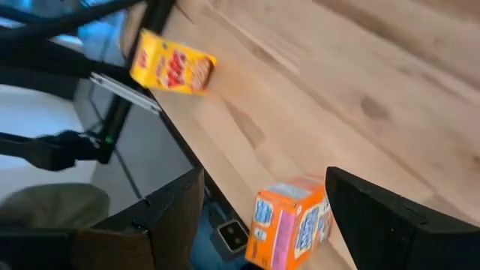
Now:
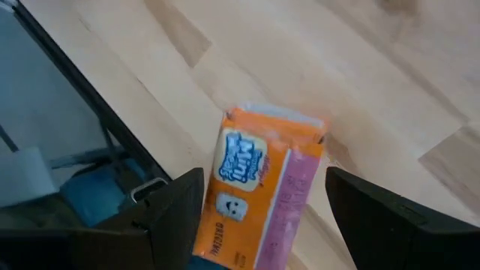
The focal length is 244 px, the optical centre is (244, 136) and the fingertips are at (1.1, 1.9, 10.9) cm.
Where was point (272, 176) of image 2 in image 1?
[275, 221]
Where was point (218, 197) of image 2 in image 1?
[255, 228]
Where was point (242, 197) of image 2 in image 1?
[265, 229]
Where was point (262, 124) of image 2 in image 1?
[273, 196]
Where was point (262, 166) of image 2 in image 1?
[271, 216]
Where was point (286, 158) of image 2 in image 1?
[281, 214]
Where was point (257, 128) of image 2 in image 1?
[270, 198]
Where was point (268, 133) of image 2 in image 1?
[275, 200]
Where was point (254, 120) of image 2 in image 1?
[269, 195]
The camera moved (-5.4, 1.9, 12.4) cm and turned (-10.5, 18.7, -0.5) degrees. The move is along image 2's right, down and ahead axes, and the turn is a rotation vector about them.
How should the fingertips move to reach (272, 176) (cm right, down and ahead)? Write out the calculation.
Match in image 1: (275, 221)
Lens distortion: small
Corrected for the turn = (275, 221) rotated by (10.5, -18.7, 0.5) degrees = (194, 174)
Parallax in x = 194 - 272 = -78 px
Pixels from centre = 194 - 244 = -50 px
Depth = (focal length · move right - pixels from centre · move ahead) / parallax = (244 · (-5.4) - (-50) · 12.4) / (-78) = (-1317.6 - (-620)) / (-78) = -697.6 / (-78) = 8.9 cm
Right of the camera = (x - centre x) · depth / focal length = (272 - 244) · 8.9 / 244 = 1.0 cm
Down from the camera = (y - centre y) · depth / focal length = (176 - 136) · 8.9 / 244 = 1.5 cm
From the fingertips = (right, down, depth) - fingertips = (1.0, 1.5, 8.9) - (1.1, 1.9, 10.9) = (-0.1, -0.4, -2.0) cm
Would closing now pinch that exact spot? maybe
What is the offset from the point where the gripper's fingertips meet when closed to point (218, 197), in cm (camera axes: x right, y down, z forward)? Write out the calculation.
Match in image 1: (255, 228)
Lens distortion: small
Corrected for the turn = (255, 228) rotated by (10.5, -18.7, 0.5) degrees = (174, 182)
Parallax in x = 174 - 218 = -44 px
Pixels from centre = 174 - 244 = -70 px
Depth = (focal length · move right - pixels from centre · move ahead) / parallax = (244 · (-5.4) - (-70) · 12.4) / (-44) = (-1317.6 - (-868)) / (-44) = -449.6 / (-44) = 10.2 cm
Right of the camera = (x - centre x) · depth / focal length = (218 - 244) · 10.2 / 244 = -1.1 cm
Down from the camera = (y - centre y) · depth / focal length = (197 - 136) · 10.2 / 244 = 2.5 cm
From the fingertips = (right, down, depth) - fingertips = (-1.1, 2.5, 10.2) - (1.1, 1.9, 10.9) = (-2.2, 0.6, -0.7) cm
Would closing now pinch that exact spot? maybe
